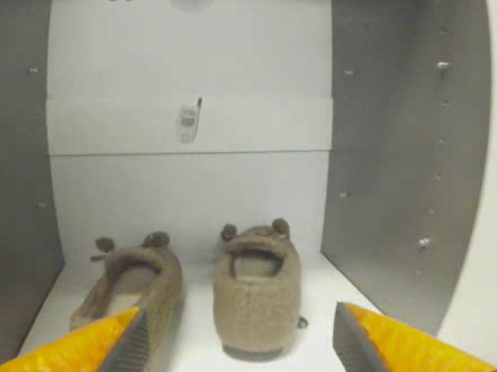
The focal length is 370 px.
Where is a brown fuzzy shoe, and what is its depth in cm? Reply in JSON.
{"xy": [258, 268], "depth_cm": 34.3}
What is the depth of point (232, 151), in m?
0.427
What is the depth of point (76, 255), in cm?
42.0
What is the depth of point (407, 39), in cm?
28.0
